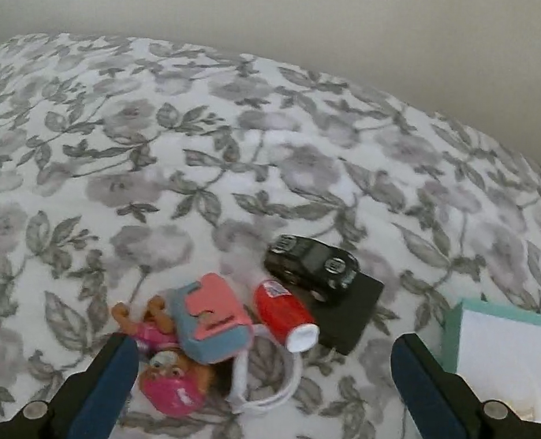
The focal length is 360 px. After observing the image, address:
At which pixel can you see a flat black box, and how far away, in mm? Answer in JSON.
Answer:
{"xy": [351, 310], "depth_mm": 226}

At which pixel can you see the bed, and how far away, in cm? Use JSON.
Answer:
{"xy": [33, 169], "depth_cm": 31.6}

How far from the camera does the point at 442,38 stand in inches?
15.22

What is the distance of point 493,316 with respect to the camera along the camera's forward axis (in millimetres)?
236

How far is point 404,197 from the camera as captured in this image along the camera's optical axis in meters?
0.315

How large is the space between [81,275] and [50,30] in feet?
2.052

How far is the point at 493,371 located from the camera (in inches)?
8.74

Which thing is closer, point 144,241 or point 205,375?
point 205,375

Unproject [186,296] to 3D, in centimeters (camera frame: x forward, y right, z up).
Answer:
(22.7, -5.6, -5.1)

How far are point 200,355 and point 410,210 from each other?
0.760ft

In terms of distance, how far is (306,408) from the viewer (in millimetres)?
207

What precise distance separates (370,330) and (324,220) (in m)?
0.102

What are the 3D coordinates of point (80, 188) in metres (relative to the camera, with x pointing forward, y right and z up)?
(0.294, -0.175, 0.031)

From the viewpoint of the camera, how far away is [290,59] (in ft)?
1.592

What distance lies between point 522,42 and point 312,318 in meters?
0.448

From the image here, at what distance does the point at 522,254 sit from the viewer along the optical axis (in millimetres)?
292

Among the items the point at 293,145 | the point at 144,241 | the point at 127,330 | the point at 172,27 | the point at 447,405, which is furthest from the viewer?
the point at 172,27

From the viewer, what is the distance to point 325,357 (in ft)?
0.757

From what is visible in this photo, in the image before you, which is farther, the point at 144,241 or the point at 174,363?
the point at 144,241
